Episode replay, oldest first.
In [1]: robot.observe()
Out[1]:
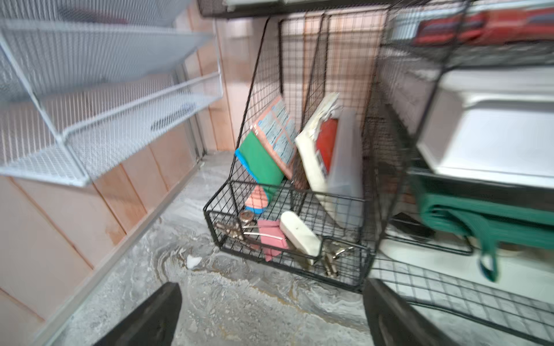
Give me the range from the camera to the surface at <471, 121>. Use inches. Roughly 4.2 inches from the viewpoint.
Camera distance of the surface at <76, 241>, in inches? Roughly 11.3 inches.
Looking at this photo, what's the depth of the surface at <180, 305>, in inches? Close to 3.6 inches.
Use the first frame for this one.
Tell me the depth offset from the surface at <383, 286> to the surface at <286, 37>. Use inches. Something like 12.3 inches.
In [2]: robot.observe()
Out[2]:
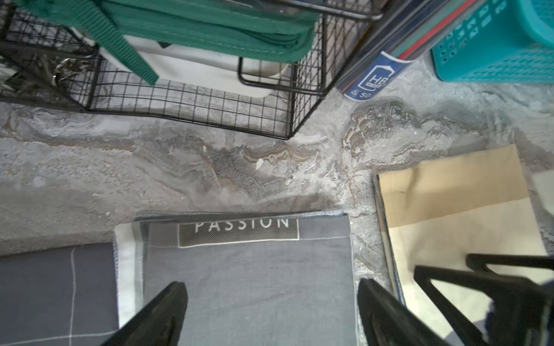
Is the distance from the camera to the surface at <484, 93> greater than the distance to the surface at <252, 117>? yes
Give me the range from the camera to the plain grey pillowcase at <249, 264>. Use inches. I'd estimate 8.0 inches.
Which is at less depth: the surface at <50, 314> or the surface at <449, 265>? The surface at <50, 314>, by the look of it.
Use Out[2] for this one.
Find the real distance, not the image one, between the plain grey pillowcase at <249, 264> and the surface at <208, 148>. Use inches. 4.9 inches
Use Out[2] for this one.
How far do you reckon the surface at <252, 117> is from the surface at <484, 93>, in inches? The distance is about 12.8 inches.
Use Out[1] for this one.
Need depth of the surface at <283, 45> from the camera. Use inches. That's 15.8 inches.
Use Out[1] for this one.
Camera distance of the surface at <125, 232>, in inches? It's 13.8 inches away.
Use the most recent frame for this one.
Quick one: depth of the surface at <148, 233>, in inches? Maybe 7.6 inches.
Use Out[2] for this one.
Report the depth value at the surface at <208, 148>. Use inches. It's about 8.4 inches away.
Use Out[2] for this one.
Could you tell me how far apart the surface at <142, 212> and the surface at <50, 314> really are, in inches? I'd say 4.0 inches.
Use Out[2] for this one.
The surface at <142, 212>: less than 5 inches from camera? no
